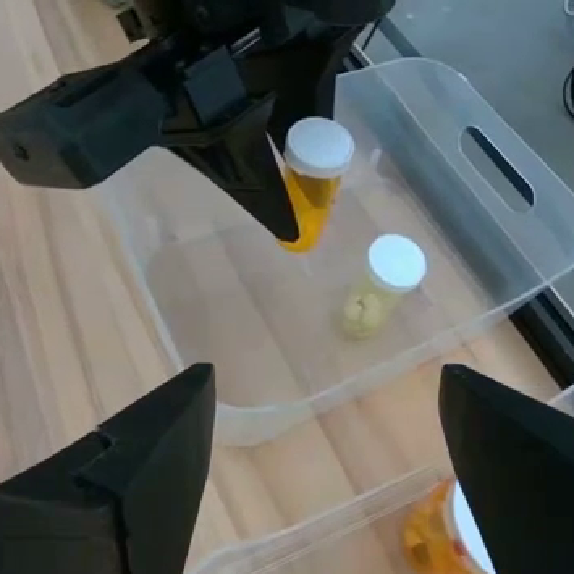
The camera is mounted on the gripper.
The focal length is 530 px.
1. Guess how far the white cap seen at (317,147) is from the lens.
20.5 cm.
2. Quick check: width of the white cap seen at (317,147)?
2.6 cm.
